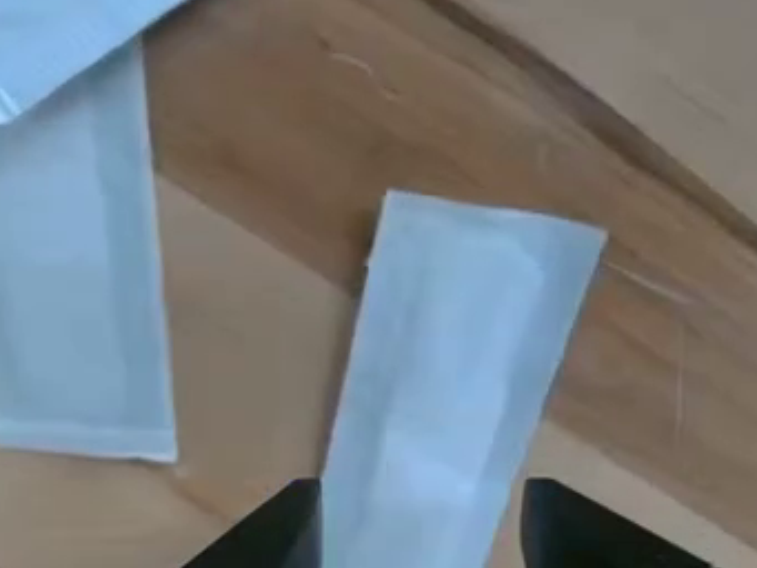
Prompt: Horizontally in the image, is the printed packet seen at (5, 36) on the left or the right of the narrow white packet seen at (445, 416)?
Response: Left

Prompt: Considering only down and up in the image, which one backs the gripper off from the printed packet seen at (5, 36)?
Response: Down

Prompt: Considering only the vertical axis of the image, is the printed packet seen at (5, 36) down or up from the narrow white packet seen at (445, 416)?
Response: Up

